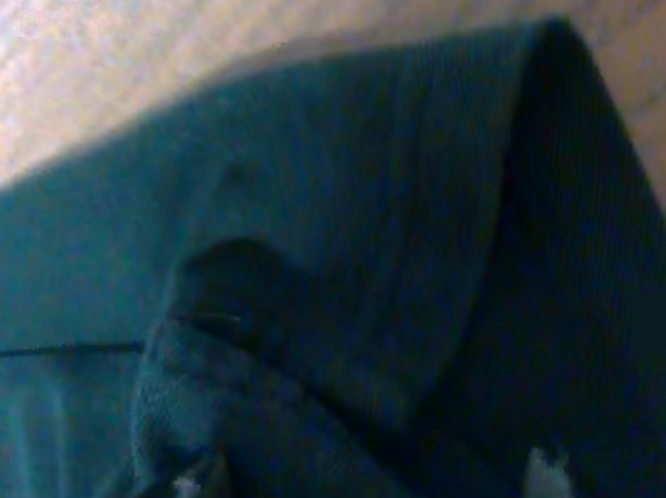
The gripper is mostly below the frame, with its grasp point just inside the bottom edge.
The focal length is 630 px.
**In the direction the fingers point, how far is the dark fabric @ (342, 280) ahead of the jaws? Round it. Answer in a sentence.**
The axial distance from the jaws to the dark fabric @ (342, 280) is 1 inch.

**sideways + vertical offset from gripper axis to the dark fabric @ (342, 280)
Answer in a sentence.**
The sideways and vertical offset from the gripper's axis to the dark fabric @ (342, 280) is 6 millimeters left and 24 millimeters up.

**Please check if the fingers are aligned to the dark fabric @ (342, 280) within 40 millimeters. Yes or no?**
Yes.

